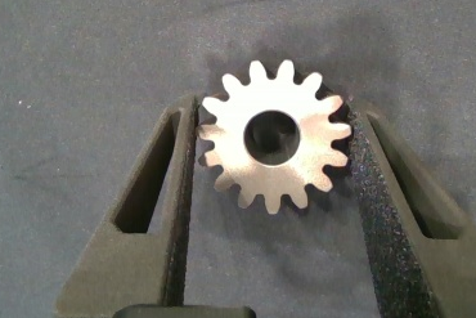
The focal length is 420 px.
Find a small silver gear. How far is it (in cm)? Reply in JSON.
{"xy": [274, 134], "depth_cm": 12.9}
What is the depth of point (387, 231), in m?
0.09
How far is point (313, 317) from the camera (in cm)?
14.6
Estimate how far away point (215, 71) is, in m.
0.13
